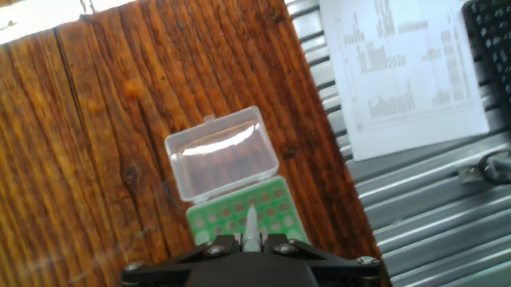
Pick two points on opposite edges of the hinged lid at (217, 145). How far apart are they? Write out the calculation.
Actual span ~ 10.1 cm
Opposite edges: (207, 117), (233, 190)
Span in the image = sqrt((233 - 207)**2 + (190 - 117)**2) = 77 px
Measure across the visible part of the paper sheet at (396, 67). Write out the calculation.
Actual span ~ 20.9 cm
Opposite edges: (336, 81), (469, 51)
Span in the image = sqrt((469 - 336)**2 + (81 - 51)**2) = 136 px
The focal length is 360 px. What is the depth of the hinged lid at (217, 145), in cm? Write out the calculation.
Distance from the camera = focal length * actual span / span in the image = 360 * 10.1 / 77 = 47.2 cm
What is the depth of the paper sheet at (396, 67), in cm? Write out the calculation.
Distance from the camera = focal length * actual span / span in the image = 360 * 20.9 / 136 = 55.3 cm
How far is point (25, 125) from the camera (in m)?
0.549
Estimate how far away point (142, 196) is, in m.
0.553
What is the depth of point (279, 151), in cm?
55.4
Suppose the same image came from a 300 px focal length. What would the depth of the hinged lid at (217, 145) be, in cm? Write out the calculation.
Distance from the camera = focal length * actual span / span in the image = 300 * 10.1 / 77 = 39.4 cm
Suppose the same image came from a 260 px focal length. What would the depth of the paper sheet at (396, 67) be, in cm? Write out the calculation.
Distance from the camera = focal length * actual span / span in the image = 260 * 20.9 / 136 = 40.0 cm
